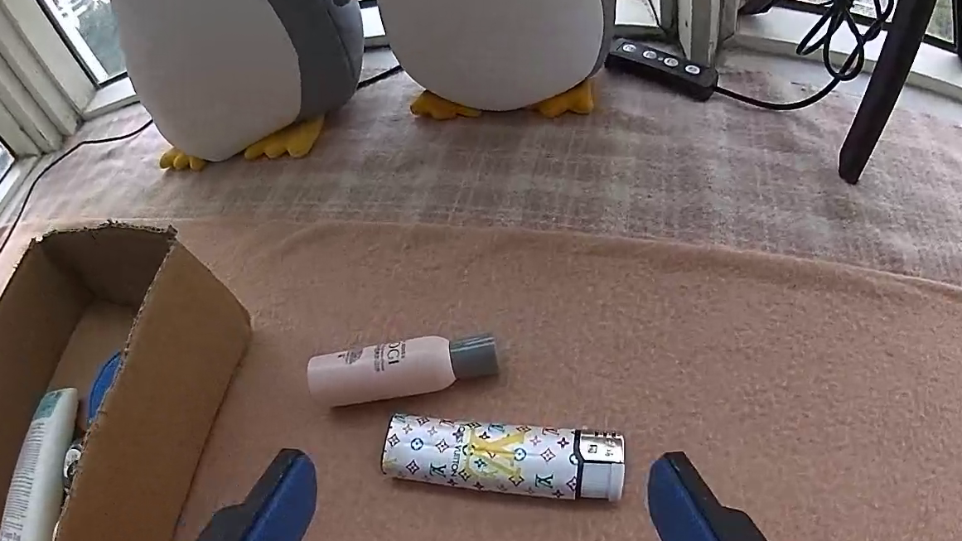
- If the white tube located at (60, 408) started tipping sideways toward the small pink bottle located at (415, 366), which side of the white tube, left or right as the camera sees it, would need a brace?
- right
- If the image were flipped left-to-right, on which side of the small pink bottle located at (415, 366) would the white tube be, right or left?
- right
